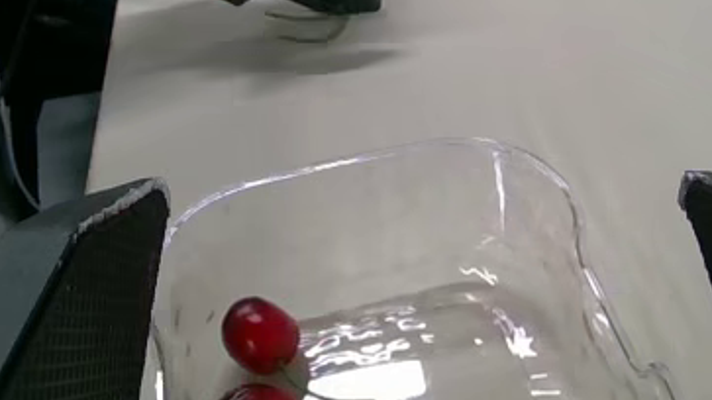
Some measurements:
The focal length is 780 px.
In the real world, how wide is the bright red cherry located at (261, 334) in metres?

about 0.031 meters

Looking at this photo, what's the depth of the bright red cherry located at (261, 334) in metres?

about 0.293 meters

